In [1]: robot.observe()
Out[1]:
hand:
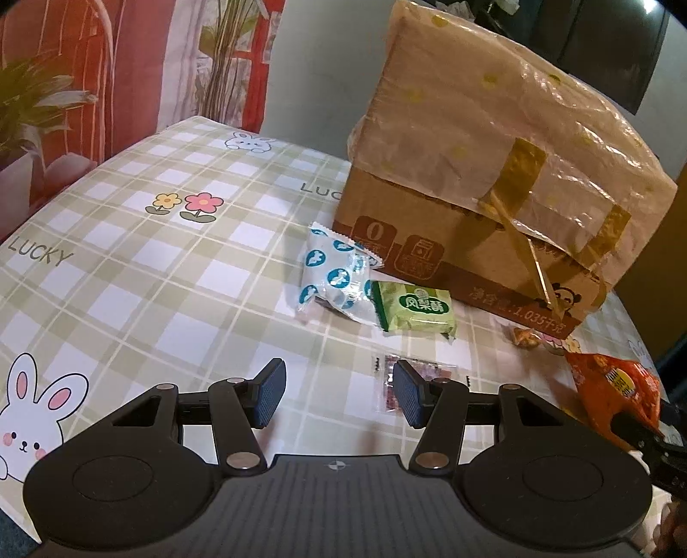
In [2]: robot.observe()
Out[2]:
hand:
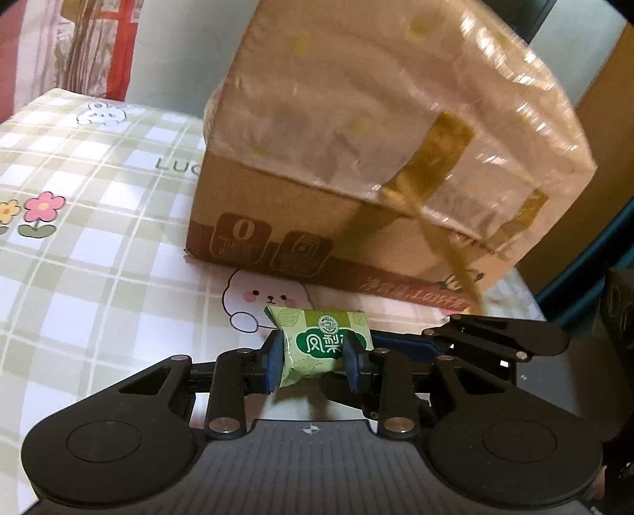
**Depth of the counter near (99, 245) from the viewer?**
16.9 cm.

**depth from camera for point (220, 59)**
94.4 cm.

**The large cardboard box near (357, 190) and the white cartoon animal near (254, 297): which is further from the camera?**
The white cartoon animal.

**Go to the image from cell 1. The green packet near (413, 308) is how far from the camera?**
24.7 cm.

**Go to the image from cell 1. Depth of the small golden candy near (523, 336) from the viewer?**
27.0 cm.

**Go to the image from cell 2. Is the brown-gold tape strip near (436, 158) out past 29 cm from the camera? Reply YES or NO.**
NO.

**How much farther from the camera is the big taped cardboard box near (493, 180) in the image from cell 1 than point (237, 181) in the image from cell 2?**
4.9 cm.

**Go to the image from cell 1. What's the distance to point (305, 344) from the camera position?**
21.6 cm.

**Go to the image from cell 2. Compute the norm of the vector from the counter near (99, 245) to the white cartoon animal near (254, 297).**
12.1 cm.

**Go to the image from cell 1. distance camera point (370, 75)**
111.6 cm.

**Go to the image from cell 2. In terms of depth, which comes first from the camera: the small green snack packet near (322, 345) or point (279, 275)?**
The small green snack packet near (322, 345).

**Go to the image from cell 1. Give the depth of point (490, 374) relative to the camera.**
24.0 cm.

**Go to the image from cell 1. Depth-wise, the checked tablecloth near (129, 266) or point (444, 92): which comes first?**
Point (444, 92).

